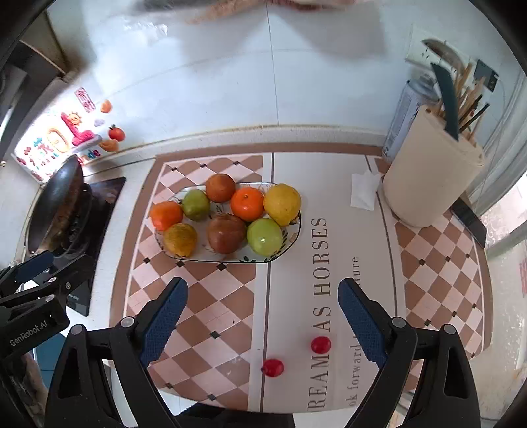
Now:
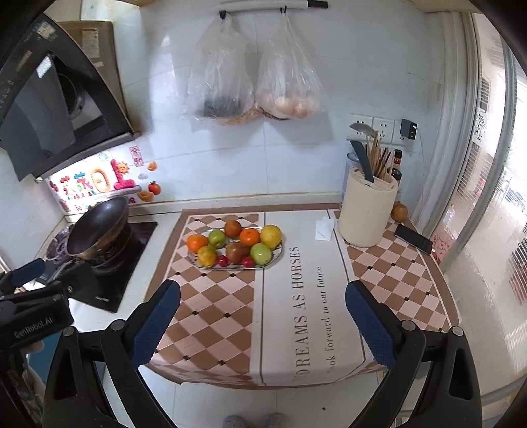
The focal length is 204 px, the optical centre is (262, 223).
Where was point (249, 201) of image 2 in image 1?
[249, 137]
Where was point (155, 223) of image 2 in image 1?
[123, 179]
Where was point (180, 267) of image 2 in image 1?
[149, 250]
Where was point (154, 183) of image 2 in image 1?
[114, 127]
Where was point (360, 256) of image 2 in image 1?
[412, 242]
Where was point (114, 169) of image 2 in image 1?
[67, 123]
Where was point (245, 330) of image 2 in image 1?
[241, 359]
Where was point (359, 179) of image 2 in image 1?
[437, 128]
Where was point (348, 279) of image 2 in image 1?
[394, 282]
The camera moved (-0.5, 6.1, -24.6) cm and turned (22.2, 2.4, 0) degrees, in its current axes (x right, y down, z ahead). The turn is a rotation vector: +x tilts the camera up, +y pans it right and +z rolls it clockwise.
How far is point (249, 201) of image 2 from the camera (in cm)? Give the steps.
In image 1: (249, 137)
Lens distortion: too large to triangulate
Depth by eye ≈ 74.3 cm
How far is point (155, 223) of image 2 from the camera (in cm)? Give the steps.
In image 1: (123, 179)
Lens distortion: too large to triangulate
Depth by eye ≈ 72.7 cm
